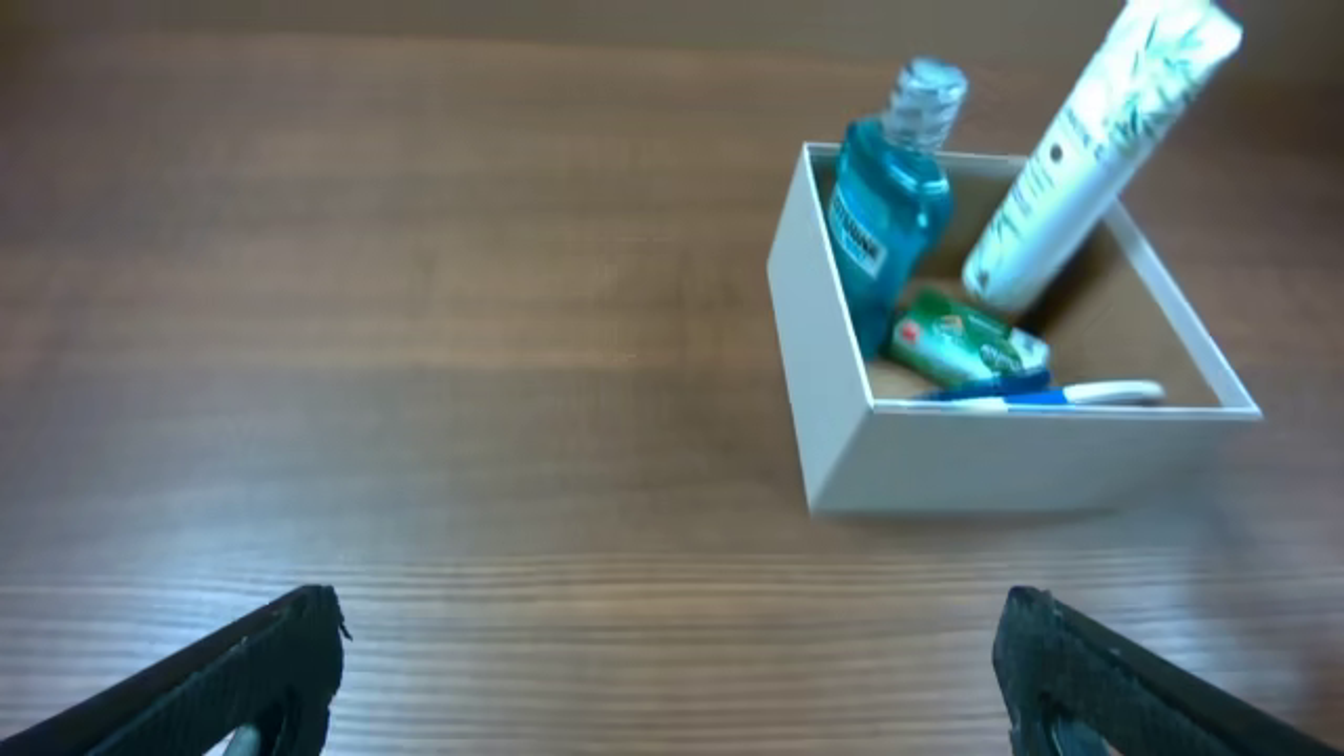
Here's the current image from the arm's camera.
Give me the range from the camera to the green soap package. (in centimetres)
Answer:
Around 41.0 centimetres
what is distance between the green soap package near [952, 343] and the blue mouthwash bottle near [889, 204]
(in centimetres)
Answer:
Around 11.5 centimetres
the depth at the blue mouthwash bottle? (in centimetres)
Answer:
Around 33.7 centimetres
